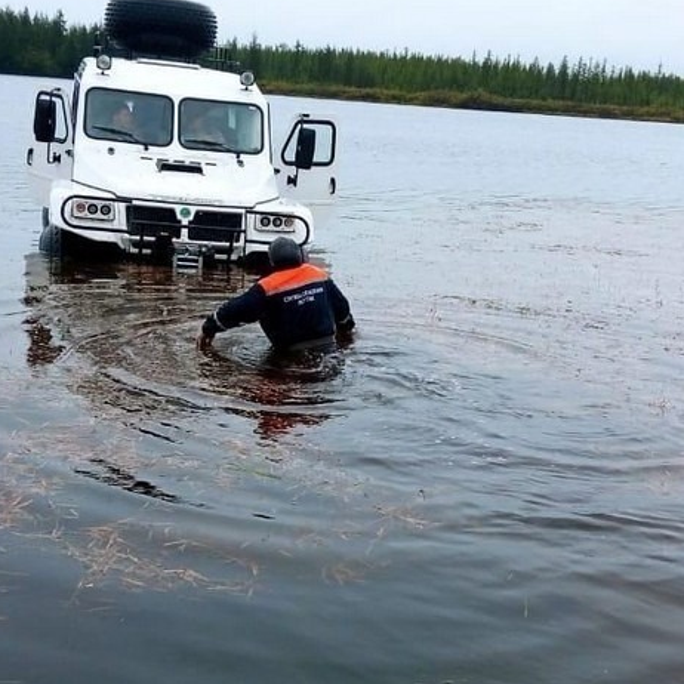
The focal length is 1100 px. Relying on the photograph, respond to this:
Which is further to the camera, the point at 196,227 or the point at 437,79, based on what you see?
the point at 437,79

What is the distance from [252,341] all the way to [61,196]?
14.4 feet

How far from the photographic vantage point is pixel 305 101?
65.2m

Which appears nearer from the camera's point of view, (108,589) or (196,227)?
(108,589)

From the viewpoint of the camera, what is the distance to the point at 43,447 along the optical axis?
19.8ft

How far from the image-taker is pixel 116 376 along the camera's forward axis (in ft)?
25.1

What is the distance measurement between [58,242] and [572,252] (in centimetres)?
811

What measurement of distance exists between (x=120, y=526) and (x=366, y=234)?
1335 cm

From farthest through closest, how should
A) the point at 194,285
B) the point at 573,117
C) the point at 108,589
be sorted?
1. the point at 573,117
2. the point at 194,285
3. the point at 108,589

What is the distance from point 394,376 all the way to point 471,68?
68980 mm

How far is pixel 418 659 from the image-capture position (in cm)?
396

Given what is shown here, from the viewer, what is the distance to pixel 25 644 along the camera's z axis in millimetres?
3867

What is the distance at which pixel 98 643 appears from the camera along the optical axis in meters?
3.93

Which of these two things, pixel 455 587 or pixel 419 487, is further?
pixel 419 487

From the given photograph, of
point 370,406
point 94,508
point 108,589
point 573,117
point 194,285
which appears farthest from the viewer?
point 573,117

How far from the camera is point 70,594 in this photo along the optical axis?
169 inches

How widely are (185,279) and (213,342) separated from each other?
337 centimetres

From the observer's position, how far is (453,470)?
20.0ft

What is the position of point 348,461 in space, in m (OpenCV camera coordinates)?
(0.04, 0.67, 6.16)

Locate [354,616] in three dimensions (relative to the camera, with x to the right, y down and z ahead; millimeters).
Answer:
(48, 1059, 4250)

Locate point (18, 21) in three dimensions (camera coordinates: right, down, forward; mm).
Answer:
(-20703, -20510, 70717)

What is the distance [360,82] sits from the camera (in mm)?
71460

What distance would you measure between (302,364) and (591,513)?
126 inches
